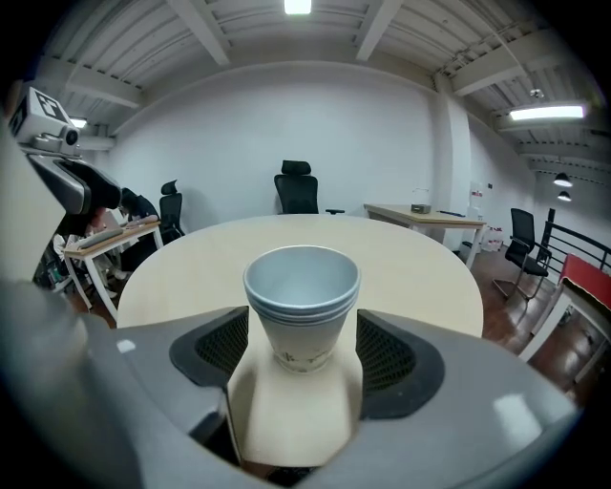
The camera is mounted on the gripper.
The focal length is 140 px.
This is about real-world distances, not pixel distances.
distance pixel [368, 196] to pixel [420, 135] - 1.11 meters
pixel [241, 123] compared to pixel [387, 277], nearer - Pixel [387, 277]
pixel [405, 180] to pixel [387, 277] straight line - 1.85 meters
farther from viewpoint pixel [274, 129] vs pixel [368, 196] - Pixel [368, 196]
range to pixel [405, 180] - 1.48 meters
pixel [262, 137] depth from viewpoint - 1.31 meters
